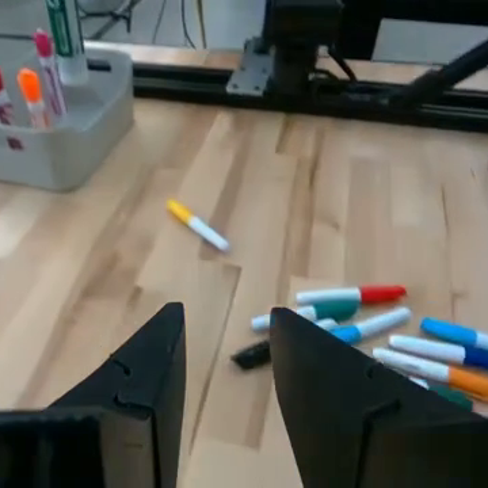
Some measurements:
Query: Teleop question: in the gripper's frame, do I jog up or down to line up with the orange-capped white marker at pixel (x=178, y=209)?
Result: down
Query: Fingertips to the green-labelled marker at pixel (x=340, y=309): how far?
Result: around 26.5 cm
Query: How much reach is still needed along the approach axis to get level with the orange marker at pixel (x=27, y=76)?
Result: around 35.1 cm
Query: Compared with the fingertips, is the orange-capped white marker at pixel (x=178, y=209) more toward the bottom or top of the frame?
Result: top
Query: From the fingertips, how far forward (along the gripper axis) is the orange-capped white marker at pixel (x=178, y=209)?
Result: around 33.4 cm
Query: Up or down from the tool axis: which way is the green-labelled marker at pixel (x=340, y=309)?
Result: down
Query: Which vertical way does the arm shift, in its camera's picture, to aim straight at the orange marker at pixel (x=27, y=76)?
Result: up
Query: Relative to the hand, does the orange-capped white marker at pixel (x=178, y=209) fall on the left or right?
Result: left
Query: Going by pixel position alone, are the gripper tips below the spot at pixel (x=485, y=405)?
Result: no
